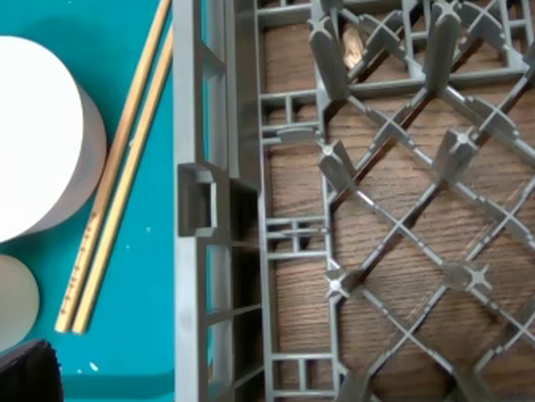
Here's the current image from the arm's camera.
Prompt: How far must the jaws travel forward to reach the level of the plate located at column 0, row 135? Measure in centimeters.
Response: 22.3

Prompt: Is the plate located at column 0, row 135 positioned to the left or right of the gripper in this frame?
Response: left

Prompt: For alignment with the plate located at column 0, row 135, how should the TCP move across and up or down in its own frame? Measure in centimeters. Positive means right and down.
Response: (-18.6, 3.4)

